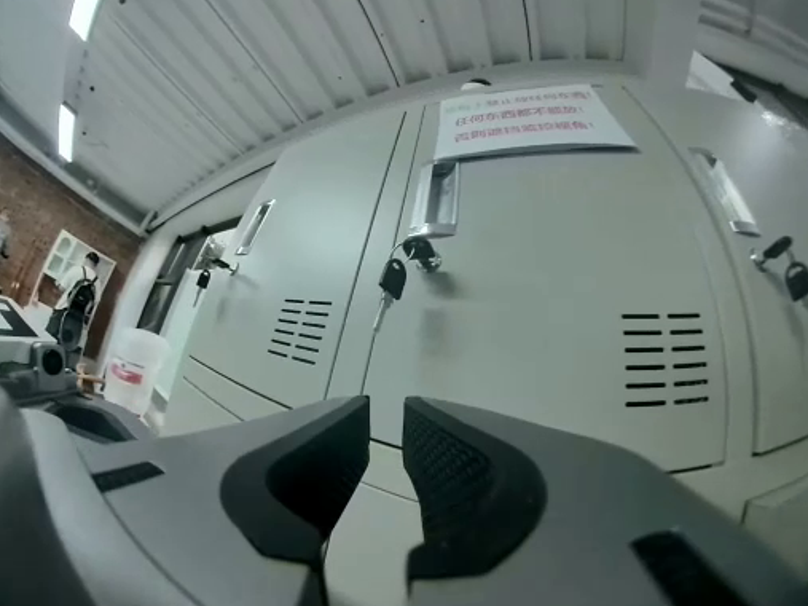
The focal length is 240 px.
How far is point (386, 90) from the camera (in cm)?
121.6
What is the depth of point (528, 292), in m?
0.148
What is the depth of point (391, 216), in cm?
23.3
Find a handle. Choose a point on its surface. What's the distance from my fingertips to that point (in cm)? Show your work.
Where the fingertips would meet: pixel (375, 389), depth ≈ 10.7 cm
Handle: pixel (435, 209), depth ≈ 21.2 cm
Ahead = object depth - fingertip depth = 21.2 - 10.7 = 10.5 cm
Right of the fingertips ≈ 4.8 cm
Down from the fingertips ≈ -11.3 cm
Total distance = √(ahead² + right² + down²) = √(10.5² + 4.8² + (-11.3)²) = 16.2 cm
